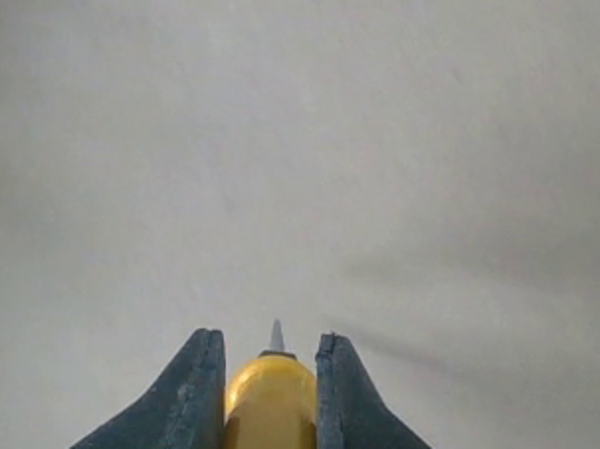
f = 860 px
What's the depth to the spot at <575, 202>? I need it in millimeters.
251 mm

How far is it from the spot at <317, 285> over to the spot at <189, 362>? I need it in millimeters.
146 mm

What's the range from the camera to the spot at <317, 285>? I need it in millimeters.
269 mm

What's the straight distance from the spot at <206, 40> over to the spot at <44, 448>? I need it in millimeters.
148 mm

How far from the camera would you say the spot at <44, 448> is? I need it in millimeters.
292 mm

